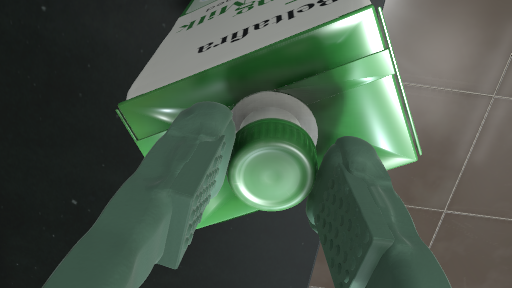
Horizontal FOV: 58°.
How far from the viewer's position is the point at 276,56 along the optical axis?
0.144 meters

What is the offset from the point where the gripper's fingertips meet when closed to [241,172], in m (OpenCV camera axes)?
(-0.009, 0.002, -0.005)

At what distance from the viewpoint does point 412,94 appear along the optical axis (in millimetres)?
1276

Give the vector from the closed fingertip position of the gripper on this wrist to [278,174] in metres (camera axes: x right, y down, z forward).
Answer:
(0.002, 0.003, -0.005)

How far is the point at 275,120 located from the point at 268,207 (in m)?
0.026

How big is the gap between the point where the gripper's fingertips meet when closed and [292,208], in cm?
28.4

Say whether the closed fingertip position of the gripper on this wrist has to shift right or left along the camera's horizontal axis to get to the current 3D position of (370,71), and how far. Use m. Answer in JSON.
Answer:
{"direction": "right", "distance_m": 0.031}

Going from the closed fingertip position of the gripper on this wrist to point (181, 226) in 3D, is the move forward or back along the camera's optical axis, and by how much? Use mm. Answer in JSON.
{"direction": "back", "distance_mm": 36}

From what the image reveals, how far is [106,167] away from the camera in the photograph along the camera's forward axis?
1.309 feet

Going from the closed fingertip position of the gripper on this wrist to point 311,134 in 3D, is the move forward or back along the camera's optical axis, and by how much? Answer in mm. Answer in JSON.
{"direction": "forward", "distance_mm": 20}

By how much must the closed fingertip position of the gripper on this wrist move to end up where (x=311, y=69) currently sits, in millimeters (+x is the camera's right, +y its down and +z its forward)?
(13, -30, 10)

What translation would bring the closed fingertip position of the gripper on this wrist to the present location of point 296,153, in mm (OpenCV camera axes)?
(6, -3, -9)

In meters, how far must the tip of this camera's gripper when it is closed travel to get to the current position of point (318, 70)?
0.034

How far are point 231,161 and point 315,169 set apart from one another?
24mm

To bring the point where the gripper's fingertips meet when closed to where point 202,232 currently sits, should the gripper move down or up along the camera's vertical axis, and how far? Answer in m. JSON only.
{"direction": "down", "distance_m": 0.077}

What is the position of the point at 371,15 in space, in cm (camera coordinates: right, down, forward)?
(3.4, -3.8, 13.7)

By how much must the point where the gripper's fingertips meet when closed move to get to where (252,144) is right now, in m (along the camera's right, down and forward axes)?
(-0.006, -0.006, -0.009)

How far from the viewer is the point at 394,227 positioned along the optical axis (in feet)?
0.346

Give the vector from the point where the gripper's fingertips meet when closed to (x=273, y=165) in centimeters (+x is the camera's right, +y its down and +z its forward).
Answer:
(0.0, 0.0, -0.6)

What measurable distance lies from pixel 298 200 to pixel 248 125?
26mm
